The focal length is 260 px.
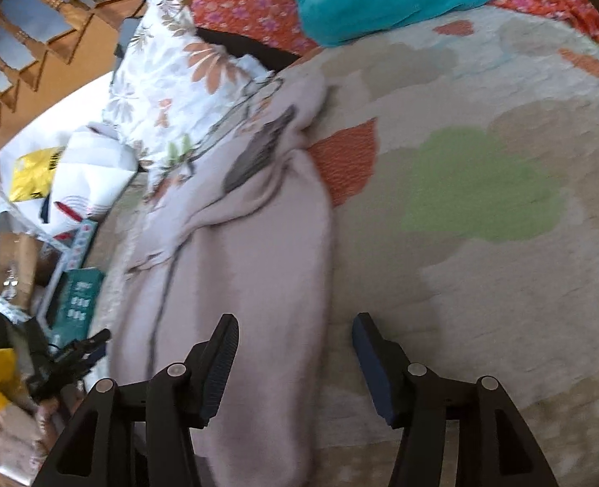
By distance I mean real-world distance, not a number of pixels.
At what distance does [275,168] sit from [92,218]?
895 millimetres

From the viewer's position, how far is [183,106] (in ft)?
1.557

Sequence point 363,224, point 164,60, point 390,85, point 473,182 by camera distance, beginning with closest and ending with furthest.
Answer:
1. point 473,182
2. point 363,224
3. point 390,85
4. point 164,60

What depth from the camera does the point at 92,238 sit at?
27.82 inches

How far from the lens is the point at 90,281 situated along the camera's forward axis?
21.87 inches

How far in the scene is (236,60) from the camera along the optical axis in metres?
0.453

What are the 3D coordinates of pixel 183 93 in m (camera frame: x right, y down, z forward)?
(-0.253, -0.332, 0.457)

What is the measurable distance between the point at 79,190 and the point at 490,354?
1063mm

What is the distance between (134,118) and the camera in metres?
0.535

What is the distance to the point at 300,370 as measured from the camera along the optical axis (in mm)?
116

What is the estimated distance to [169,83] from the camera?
0.445 metres

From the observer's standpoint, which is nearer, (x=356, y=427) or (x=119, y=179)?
(x=356, y=427)

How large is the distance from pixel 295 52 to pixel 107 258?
0.795m

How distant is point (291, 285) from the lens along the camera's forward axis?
0.490 ft

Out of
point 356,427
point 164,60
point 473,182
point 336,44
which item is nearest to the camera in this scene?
point 356,427

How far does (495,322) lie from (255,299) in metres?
0.137

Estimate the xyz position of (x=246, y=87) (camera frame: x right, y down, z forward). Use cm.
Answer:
(-11.1, -33.1, 46.8)

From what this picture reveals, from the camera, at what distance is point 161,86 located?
450 mm

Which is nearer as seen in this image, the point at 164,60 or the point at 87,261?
the point at 164,60

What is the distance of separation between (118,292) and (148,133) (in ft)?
1.318

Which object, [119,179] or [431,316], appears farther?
[119,179]

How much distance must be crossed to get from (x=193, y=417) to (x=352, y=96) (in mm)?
287

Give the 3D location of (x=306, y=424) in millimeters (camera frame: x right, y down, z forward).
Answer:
(4, 87, 102)
